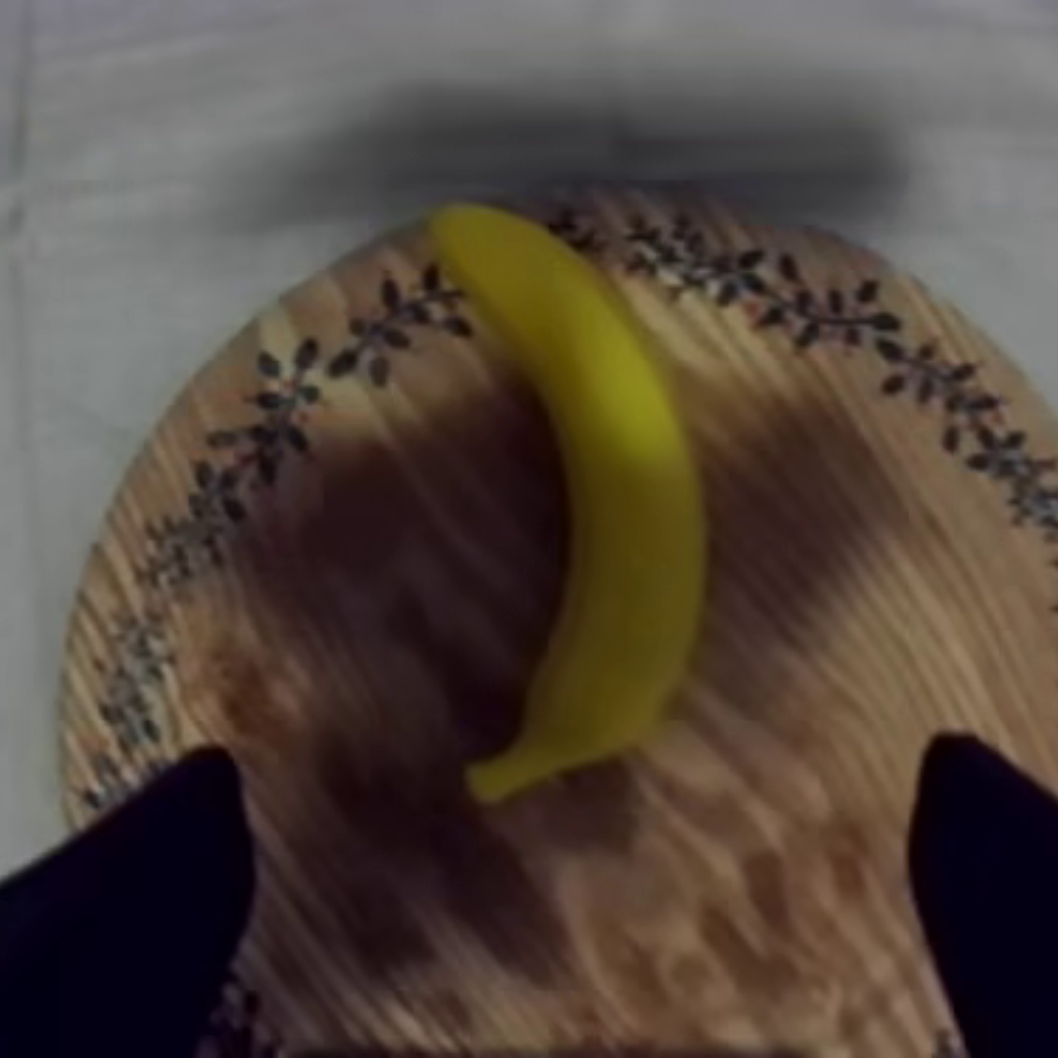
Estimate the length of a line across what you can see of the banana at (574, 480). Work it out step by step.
Physical size ≈ 12.5 cm
Edge pixels: (559, 241), (593, 761)
Size in pixels = √((593 - 559)² + (761 - 241)²) = 521 px
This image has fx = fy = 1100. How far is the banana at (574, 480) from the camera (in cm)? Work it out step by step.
Distance from the camera = focal length × physical size / size in pixels = 1100 × 12.5 / 521 = 26.4 cm
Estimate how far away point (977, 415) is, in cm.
28.8
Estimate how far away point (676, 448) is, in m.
0.250
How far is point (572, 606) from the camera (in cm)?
26.4
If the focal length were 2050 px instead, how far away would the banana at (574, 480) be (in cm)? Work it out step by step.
Distance from the camera = focal length × physical size / size in pixels = 2050 × 12.5 / 521 = 49.2 cm
